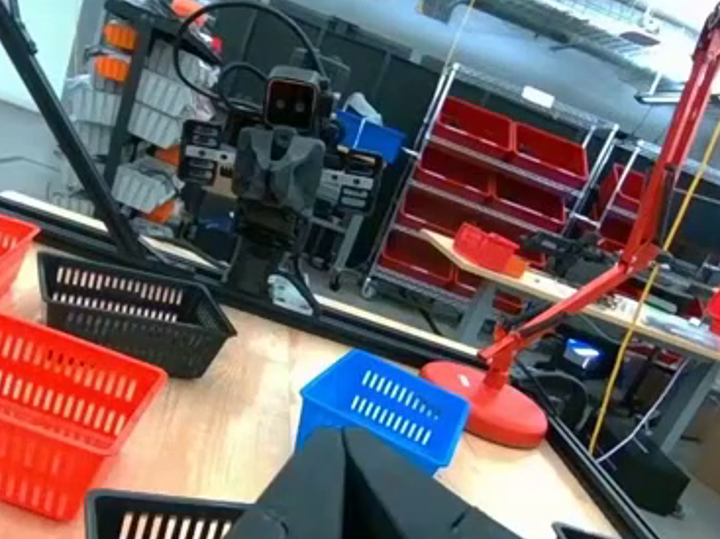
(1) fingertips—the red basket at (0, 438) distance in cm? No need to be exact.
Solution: Looks like 24 cm.
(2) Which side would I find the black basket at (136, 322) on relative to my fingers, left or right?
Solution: Should be left.
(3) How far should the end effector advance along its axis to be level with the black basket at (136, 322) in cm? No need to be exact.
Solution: 36 cm along the approach axis.
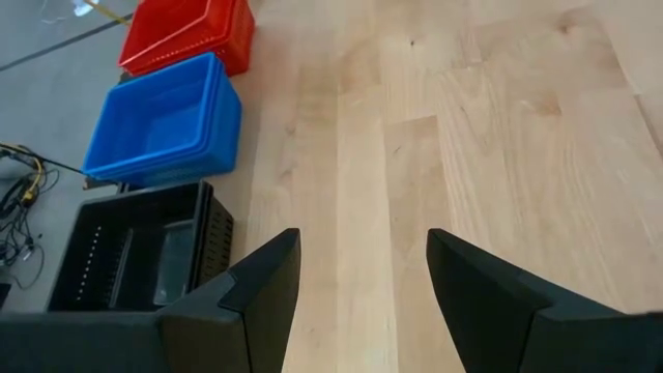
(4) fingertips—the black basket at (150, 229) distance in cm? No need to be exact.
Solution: Looks like 33 cm.
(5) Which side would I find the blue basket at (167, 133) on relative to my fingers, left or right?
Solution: Should be left.
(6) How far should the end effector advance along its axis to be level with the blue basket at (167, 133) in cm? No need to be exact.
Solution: 32 cm along the approach axis.
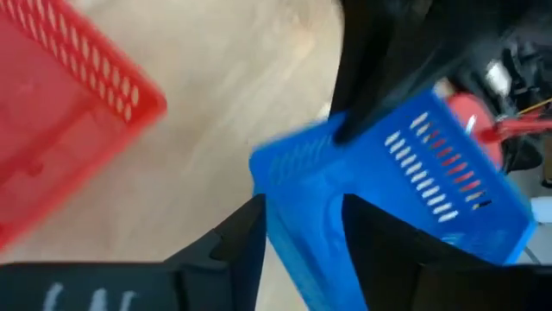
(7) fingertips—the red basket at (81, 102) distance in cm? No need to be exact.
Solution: Looks like 17 cm.
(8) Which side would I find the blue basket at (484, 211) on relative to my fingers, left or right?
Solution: Should be right.
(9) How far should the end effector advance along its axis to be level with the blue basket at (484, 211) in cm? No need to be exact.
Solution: 7 cm along the approach axis.
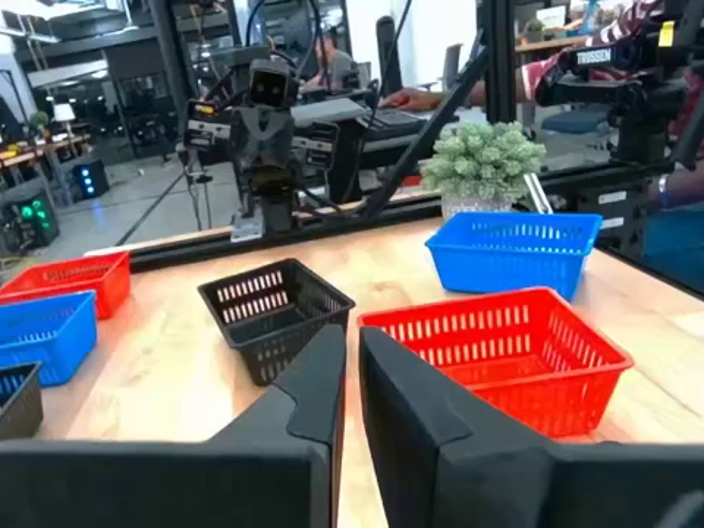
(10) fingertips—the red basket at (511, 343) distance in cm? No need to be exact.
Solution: Looks like 31 cm.
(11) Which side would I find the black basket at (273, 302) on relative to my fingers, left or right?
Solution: Should be left.
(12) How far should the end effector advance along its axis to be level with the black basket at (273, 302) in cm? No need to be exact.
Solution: 39 cm along the approach axis.
